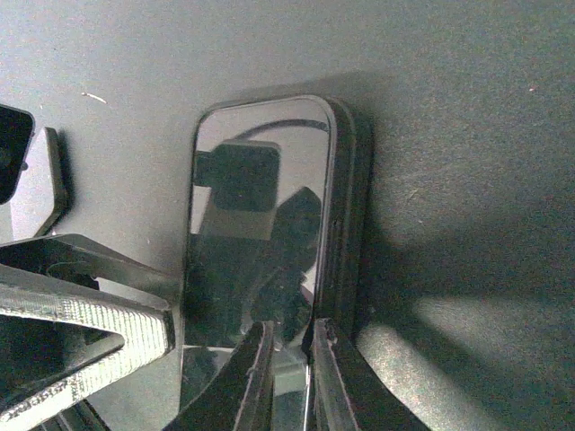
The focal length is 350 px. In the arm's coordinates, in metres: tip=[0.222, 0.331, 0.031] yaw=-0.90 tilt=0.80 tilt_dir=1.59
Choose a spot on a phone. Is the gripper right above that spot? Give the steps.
Phone: pixel (280, 175)
Spot straight below the gripper: (304, 334)
Error right in the image: about -0.010 m
Error up in the image: about 0.046 m
Image right, in the arm's axes = (cos(yaw), sin(yaw)) = (cos(-0.90), sin(-0.90)) = (0.622, -0.783)
Image up, in the arm's axes = (-sin(yaw), cos(yaw)) = (0.783, 0.622)
Move = error right * image right + error up * image up = -0.010 * (0.622, -0.783) + 0.046 * (0.783, 0.622) = (0.030, 0.036) m
New position = tip + move = (0.222, 0.331) + (0.030, 0.036) = (0.252, 0.367) m
Distance to move = sqrt(0.030^2 + 0.036^2) = 0.047 m
Lined up (within 0.02 m)? 0.047 >= 0.02, so no
